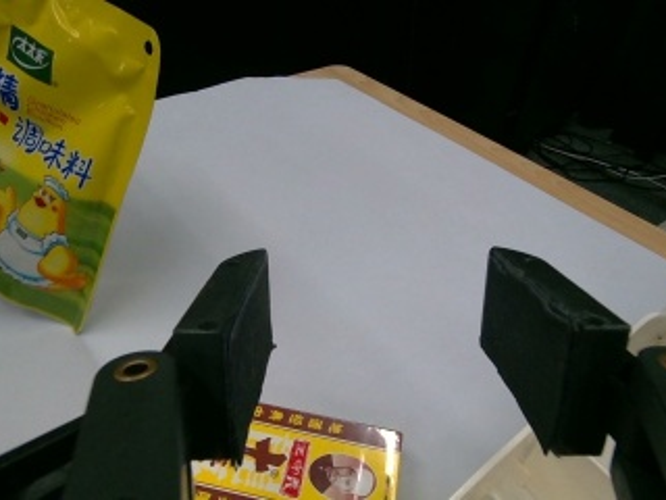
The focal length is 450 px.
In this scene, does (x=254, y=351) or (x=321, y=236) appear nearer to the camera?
(x=254, y=351)

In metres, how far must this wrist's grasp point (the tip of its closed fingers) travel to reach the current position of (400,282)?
0.24

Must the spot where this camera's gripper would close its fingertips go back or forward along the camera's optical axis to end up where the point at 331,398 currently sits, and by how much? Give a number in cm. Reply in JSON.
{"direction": "forward", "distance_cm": 16.5}

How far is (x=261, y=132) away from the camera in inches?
20.33

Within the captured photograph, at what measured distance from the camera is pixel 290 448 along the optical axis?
23.0cm

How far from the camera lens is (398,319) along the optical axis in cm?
32.5

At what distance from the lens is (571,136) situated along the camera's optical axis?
6.521ft

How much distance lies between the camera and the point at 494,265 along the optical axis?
0.305ft

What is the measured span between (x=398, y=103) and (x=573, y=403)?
1.959 ft

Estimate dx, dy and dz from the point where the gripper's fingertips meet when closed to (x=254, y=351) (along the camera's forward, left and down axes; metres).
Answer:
(-0.028, 0.025, 0.012)

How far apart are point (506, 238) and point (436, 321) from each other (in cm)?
12.5

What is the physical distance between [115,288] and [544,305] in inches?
12.77

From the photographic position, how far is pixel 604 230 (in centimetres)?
41.2

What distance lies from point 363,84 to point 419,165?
24.7 cm

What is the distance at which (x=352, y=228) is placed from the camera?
1.308ft

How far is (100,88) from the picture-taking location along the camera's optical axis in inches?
9.77

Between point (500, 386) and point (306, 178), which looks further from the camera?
point (306, 178)

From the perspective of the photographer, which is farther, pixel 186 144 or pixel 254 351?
pixel 186 144

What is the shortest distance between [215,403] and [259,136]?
46.7cm

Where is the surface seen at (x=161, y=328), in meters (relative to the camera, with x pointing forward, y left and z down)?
(0.310, 0.117, 0.053)

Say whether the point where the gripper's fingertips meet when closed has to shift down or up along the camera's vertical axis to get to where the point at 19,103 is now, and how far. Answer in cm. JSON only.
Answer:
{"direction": "up", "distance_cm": 9.0}

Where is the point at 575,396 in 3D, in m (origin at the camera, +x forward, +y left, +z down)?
(0.070, -0.038, 0.023)

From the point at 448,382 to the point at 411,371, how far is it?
0.02 metres

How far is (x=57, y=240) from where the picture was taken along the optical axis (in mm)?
283

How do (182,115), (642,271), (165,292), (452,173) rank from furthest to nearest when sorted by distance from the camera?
1. (182,115)
2. (452,173)
3. (642,271)
4. (165,292)

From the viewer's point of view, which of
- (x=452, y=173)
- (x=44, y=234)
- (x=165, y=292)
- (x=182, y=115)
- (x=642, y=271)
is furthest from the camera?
(x=182, y=115)

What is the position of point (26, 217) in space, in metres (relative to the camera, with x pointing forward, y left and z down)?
(0.280, 0.189, -0.020)
